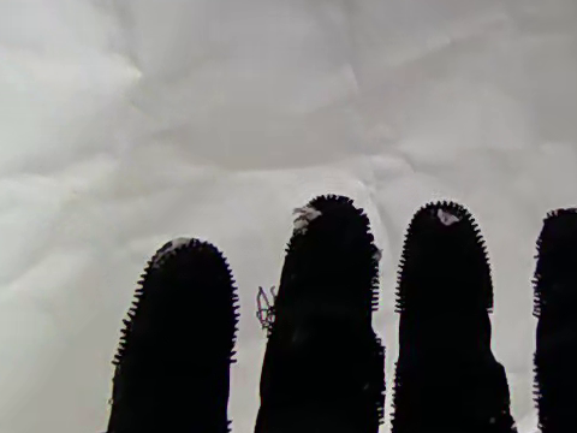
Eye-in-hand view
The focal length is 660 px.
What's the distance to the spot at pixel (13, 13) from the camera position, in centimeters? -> 74.0
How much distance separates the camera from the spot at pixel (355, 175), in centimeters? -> 86.4
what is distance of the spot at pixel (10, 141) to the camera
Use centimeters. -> 78.1
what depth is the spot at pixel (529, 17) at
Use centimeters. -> 87.4
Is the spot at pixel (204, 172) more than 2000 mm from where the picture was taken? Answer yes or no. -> no
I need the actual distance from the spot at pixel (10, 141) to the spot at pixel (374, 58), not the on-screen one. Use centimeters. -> 42.7
